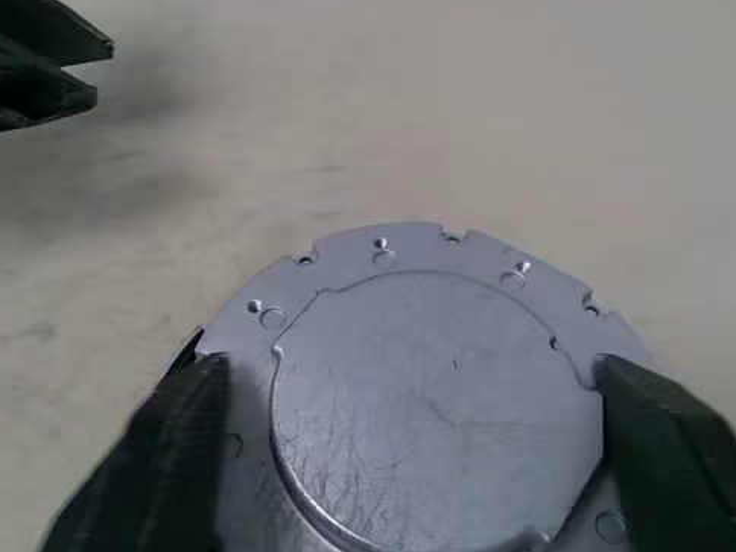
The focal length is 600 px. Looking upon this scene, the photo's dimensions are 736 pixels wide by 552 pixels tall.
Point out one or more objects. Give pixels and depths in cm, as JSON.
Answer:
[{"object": "lid", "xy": [432, 417], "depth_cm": 9.6}]

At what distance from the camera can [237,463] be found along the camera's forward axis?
9.5cm

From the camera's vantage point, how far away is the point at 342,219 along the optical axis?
17.8 cm

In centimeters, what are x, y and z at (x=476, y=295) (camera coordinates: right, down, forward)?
(2.0, 0.4, 10.9)

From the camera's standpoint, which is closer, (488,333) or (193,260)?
(488,333)

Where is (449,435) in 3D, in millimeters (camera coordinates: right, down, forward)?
(13, 25, 94)

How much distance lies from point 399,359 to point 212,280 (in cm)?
8.3

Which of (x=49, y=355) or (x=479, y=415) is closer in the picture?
(x=479, y=415)

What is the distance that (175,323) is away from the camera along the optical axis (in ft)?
0.526

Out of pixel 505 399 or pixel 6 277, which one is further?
pixel 6 277

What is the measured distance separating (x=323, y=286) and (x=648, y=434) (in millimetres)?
58

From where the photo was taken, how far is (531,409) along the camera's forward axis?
0.318 ft

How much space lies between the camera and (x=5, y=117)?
0.507ft

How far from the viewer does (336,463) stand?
3.61 inches

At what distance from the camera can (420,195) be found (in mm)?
183

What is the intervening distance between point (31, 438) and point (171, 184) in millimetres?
88

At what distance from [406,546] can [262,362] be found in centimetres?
3.9

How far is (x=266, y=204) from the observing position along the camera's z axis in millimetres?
184
